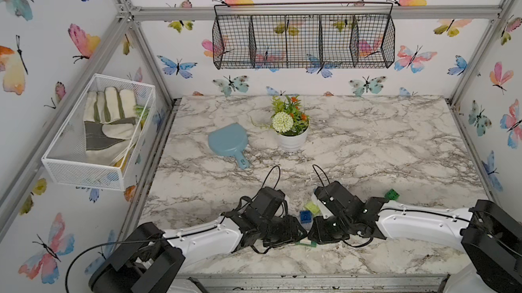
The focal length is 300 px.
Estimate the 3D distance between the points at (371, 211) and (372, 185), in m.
0.366
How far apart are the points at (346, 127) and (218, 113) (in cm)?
51.3
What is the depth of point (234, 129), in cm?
114.5
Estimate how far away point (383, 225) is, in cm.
59.6
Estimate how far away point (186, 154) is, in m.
1.078
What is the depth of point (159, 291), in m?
0.440
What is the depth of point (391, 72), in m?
1.175
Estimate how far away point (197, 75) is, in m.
1.177
